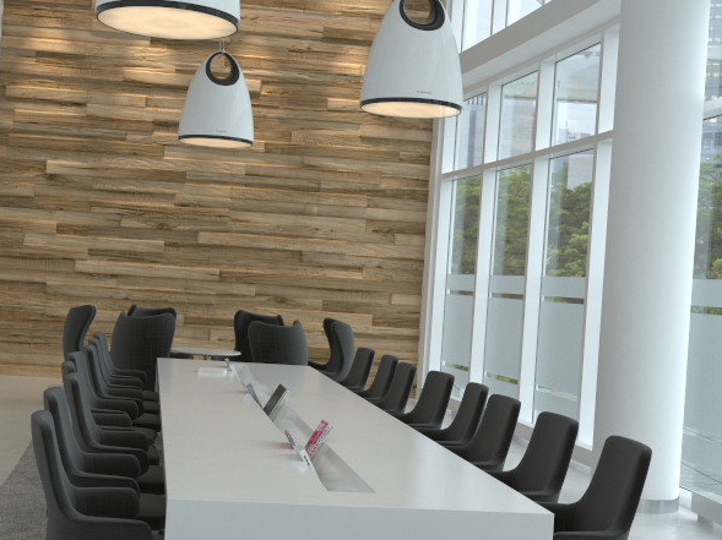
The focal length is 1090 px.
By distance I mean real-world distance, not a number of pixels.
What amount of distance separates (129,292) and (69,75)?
3136 millimetres

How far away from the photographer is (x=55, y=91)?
14.9 m

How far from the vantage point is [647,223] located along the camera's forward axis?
8377mm

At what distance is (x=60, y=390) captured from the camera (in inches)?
210

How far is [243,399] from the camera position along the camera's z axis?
291 inches

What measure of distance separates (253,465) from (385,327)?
425 inches

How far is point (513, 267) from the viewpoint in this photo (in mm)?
13228

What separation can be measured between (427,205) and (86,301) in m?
5.02

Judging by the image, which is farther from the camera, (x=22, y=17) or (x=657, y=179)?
(x=22, y=17)

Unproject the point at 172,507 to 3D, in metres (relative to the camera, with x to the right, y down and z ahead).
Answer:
(-0.70, 0.89, 4.00)

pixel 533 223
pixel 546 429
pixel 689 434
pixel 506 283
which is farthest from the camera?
pixel 506 283

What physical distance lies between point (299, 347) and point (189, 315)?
4314 mm

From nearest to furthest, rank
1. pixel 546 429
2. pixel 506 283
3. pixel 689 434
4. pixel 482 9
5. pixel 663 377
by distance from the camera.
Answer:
pixel 546 429
pixel 663 377
pixel 689 434
pixel 506 283
pixel 482 9

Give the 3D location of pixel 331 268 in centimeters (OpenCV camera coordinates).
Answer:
(-42, -2, 1549)

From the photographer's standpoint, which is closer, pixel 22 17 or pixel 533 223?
pixel 533 223

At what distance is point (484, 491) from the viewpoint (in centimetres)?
464

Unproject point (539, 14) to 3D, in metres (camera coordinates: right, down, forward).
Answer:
(1.85, -2.67, 11.51)

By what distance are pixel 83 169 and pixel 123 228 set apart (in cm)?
98

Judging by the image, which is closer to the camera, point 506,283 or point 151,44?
point 506,283

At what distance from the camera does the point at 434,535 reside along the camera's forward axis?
419 centimetres

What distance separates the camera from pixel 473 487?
4712mm

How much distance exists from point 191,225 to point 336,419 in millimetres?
8880

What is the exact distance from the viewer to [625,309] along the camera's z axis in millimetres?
8432
